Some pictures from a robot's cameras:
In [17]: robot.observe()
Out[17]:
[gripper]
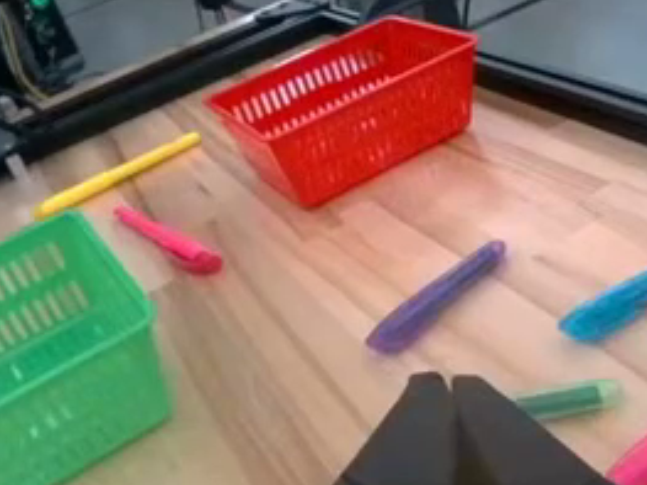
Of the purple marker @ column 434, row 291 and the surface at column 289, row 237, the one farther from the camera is the surface at column 289, row 237.
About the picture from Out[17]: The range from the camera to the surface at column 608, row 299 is 32.6 cm.
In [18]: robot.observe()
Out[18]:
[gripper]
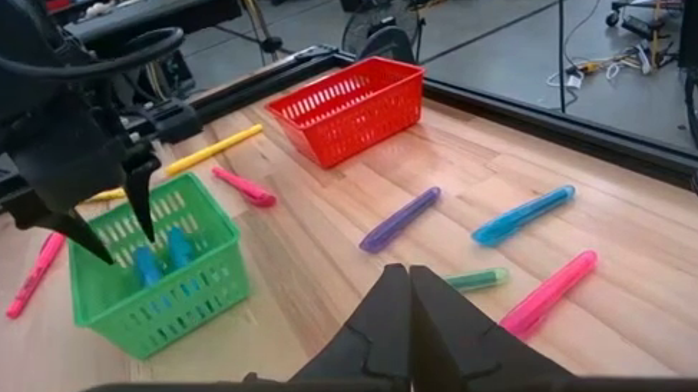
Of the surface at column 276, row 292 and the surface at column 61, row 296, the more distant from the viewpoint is the surface at column 61, row 296.
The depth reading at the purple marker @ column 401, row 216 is 36.8 cm.
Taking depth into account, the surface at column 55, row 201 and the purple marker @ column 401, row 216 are 23.5 cm apart.
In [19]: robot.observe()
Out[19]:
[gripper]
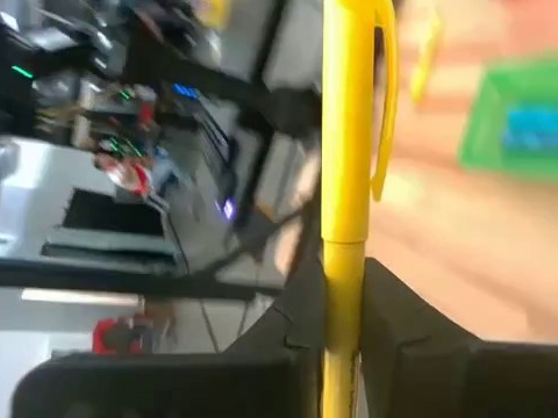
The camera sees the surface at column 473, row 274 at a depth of 44.0 cm.
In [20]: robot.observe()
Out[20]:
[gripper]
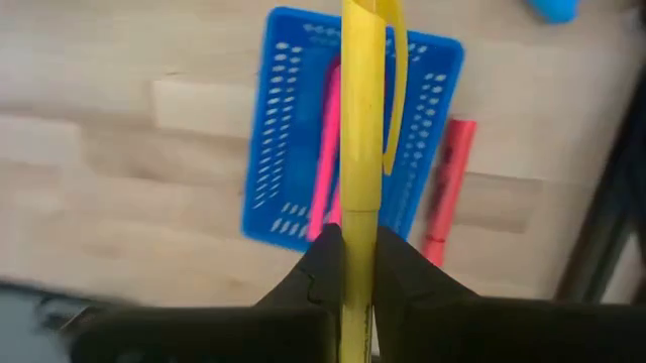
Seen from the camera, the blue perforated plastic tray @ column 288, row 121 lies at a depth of 24.7 cm.
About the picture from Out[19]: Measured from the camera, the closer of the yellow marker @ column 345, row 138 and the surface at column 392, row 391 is the surface at column 392, row 391.
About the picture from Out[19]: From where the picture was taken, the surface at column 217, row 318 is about 394.4 cm away.
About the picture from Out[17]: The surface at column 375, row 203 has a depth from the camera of 47.2 cm.
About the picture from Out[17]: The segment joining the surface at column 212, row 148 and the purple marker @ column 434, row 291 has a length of 30.0 cm.
